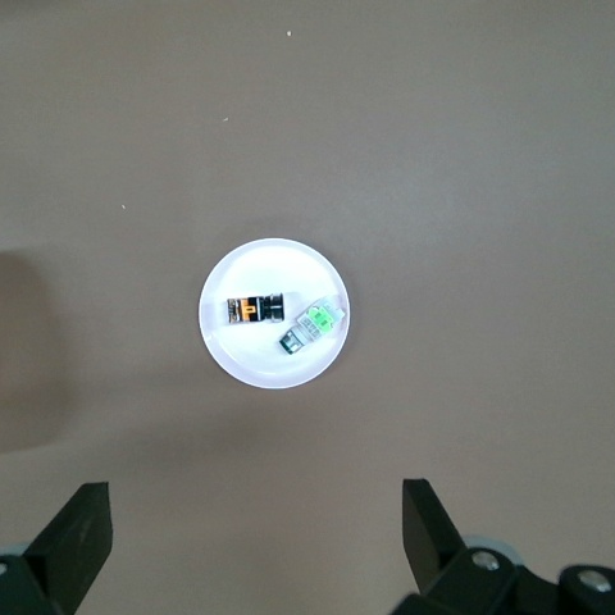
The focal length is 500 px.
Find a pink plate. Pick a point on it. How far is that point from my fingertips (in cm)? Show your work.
Where the fingertips would meet: at (255, 490), depth ≈ 16.4 cm
Pink plate: at (273, 364), depth ≈ 62.3 cm
Forward = object depth - fingertip depth = 62.3 - 16.4 = 45.9 cm
Right of the fingertips ≈ -0.8 cm
Down from the fingertips ≈ 0.9 cm
Total distance = √(forward² + right² + down²) = √(45.9² + (-0.8)² + 0.9²) = 45.9 cm
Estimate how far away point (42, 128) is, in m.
0.621
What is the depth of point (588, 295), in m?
0.609
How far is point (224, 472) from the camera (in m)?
0.639
